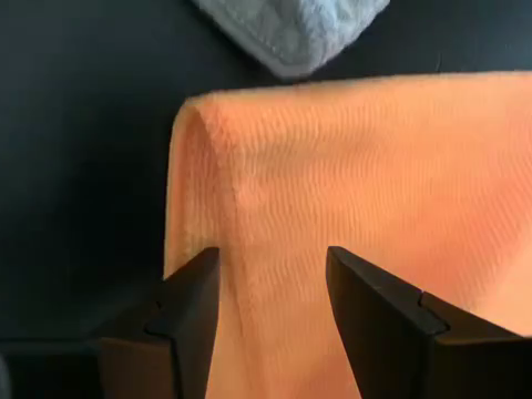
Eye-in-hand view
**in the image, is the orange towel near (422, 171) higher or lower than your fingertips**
In the image, the orange towel near (422, 171) appears higher than the fingertips.

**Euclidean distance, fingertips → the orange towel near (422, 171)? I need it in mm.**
Looks like 63 mm.

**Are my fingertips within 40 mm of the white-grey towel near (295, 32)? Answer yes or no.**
no

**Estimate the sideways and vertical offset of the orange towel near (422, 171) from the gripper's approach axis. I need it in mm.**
The gripper should go 53 mm right and 23 mm up.

